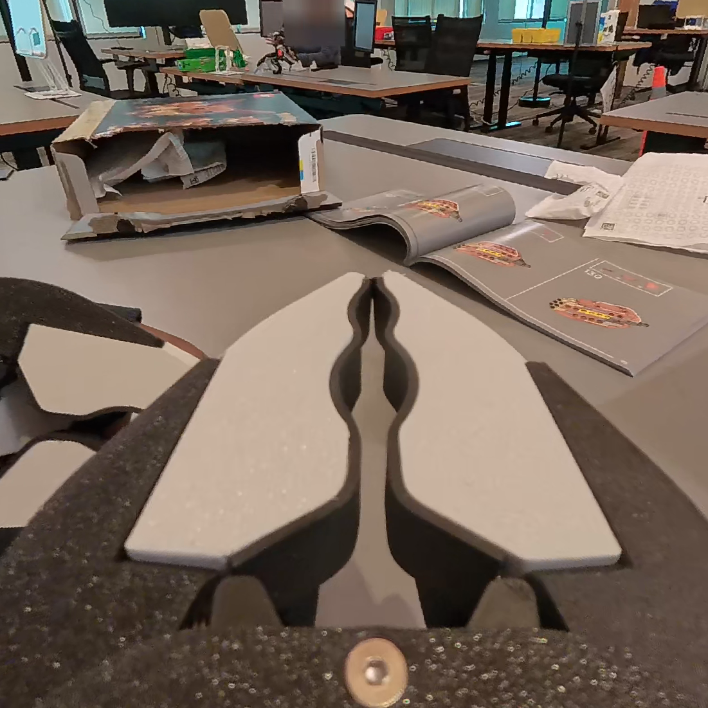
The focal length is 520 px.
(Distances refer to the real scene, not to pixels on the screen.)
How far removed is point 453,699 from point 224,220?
50.9 centimetres

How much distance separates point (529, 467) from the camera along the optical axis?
7.6 centimetres

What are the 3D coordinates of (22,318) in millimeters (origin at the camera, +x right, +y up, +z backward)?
(-105, 13, -168)

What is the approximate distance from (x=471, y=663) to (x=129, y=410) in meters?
0.148

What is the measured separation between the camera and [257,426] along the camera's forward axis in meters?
0.083

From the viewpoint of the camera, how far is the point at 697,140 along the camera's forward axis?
1.572 metres

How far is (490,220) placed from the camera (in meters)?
0.441

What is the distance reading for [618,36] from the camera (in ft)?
13.485

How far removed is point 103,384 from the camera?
0.564 feet

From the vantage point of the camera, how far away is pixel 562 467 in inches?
3.00

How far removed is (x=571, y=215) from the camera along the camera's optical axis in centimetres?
46.9

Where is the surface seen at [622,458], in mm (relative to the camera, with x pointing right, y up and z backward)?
(40, -15, -77)

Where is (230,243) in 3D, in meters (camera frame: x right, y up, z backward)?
(-0.111, 0.103, -0.461)

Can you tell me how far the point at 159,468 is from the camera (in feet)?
0.252
